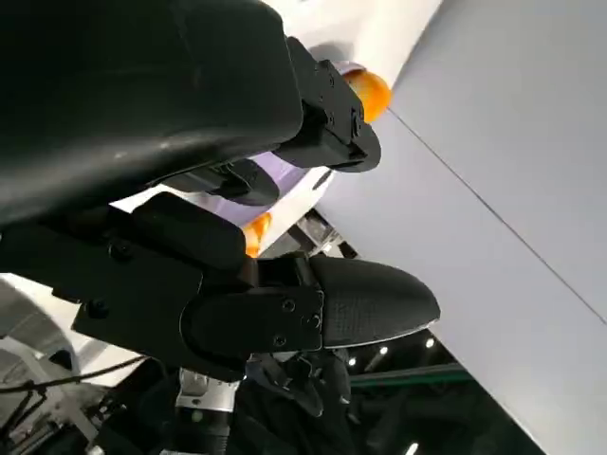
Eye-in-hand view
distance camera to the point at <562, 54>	0.447 metres
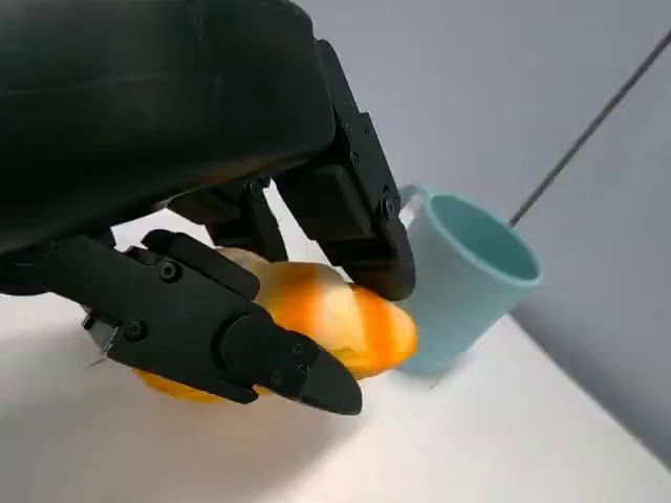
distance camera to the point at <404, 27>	0.429 metres
